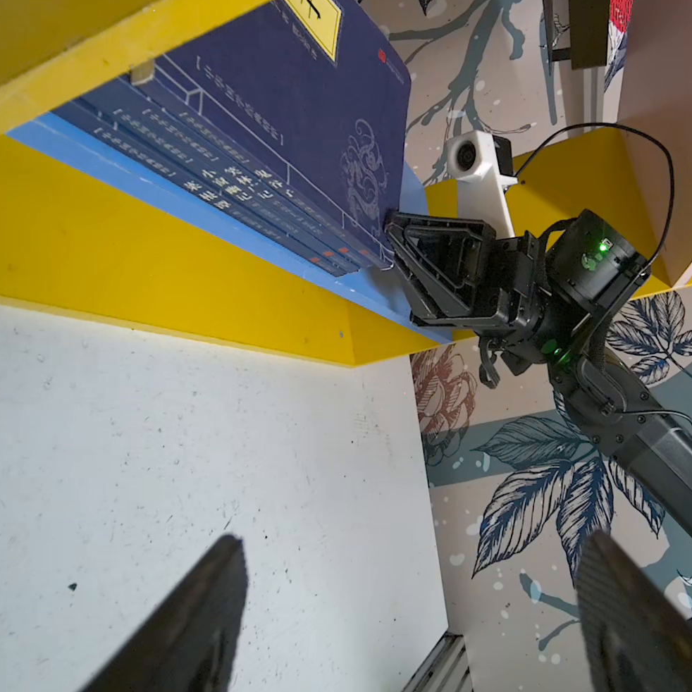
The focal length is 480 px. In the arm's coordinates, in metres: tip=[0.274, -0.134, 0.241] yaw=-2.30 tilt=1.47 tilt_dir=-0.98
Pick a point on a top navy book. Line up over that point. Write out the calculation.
Top navy book: pixel (302, 70)
Going straight down, the gripper lands: left of the picture
Error right in the picture ≈ -0.036 m (measured in the arm's xy plane; from this camera angle, the point appears right of the landing spot)
Error up in the picture ≈ 0.198 m
Picture right, in the arm's axes = (cos(yaw), sin(yaw)) = (cos(-2.30), sin(-2.30)) = (-0.666, -0.746)
Picture up, in the arm's axes = (-sin(yaw), cos(yaw)) = (0.746, -0.666)
Move = error right * picture right + error up * picture up = -0.036 * (-0.666, -0.746) + 0.198 * (0.746, -0.666) = (0.172, -0.105) m
Goal = tip + move = (0.274, -0.134) + (0.172, -0.105) = (0.446, -0.239) m
Distance to move = sqrt(0.172^2 + (-0.105)^2) = 0.202 m
Lined up before the move (within 0.02 m)? 0.202 >= 0.02, so no
